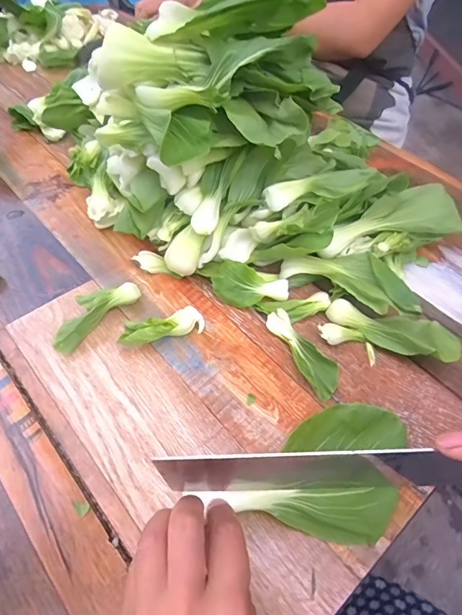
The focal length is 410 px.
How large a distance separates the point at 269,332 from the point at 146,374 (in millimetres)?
123

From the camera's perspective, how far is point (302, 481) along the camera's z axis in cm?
31.6

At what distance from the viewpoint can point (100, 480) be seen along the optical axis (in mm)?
314

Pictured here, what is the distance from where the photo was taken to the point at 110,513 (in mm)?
300

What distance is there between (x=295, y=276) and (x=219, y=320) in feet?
0.301

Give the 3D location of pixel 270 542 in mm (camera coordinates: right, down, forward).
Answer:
(28, 168, 294)

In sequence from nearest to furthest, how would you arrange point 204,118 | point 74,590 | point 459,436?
1. point 459,436
2. point 74,590
3. point 204,118

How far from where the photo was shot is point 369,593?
436 mm

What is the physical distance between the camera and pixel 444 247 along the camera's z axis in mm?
499

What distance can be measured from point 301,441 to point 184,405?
10.3 centimetres

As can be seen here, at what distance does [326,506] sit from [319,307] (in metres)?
0.184

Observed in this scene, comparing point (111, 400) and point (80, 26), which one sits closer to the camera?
point (111, 400)

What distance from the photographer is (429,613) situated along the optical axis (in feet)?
1.345

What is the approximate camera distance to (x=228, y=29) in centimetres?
37.4

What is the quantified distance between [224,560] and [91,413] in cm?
17.1

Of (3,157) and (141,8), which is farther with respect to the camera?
(141,8)

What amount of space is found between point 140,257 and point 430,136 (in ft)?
8.638

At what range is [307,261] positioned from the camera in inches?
16.77

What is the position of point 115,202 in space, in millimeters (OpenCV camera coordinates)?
(-134, -122, 478)

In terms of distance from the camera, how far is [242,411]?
0.352m

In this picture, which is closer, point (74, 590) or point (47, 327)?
point (74, 590)

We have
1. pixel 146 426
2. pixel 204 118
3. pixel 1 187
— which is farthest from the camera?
pixel 1 187

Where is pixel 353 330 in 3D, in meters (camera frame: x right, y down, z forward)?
(0.119, 0.022, 0.400)
